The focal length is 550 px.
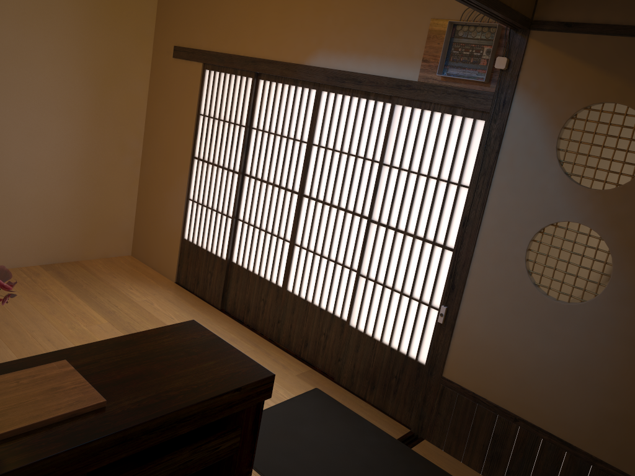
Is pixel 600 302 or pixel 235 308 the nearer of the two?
pixel 600 302

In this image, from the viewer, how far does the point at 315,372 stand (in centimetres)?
396

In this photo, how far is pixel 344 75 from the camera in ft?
12.0

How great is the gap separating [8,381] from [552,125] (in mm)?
2592

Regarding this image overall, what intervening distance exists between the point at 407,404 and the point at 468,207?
133cm

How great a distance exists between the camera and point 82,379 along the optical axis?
1.65 meters

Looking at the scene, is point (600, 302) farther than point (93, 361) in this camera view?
Yes

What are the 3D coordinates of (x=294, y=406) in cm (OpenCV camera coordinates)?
(-15, 117, 348)

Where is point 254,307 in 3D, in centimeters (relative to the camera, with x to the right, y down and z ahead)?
(-51, 69, 447)

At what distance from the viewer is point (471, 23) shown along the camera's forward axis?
303cm

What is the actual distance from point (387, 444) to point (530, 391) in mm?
896

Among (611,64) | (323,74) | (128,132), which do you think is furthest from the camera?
(128,132)

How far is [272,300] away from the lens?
14.2ft

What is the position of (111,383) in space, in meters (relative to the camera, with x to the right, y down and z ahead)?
(-0.64, 0.50, 1.69)

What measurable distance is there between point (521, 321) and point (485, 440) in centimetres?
74

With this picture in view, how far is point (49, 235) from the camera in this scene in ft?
16.2

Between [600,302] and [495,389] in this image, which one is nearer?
[600,302]

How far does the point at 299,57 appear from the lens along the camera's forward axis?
3.92m

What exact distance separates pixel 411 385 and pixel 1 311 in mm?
2968

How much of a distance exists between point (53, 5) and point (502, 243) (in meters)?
3.91

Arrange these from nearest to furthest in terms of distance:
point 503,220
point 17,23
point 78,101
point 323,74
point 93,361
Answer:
point 93,361 → point 503,220 → point 323,74 → point 17,23 → point 78,101

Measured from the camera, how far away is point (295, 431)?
3.23 meters

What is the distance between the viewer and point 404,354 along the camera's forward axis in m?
3.49
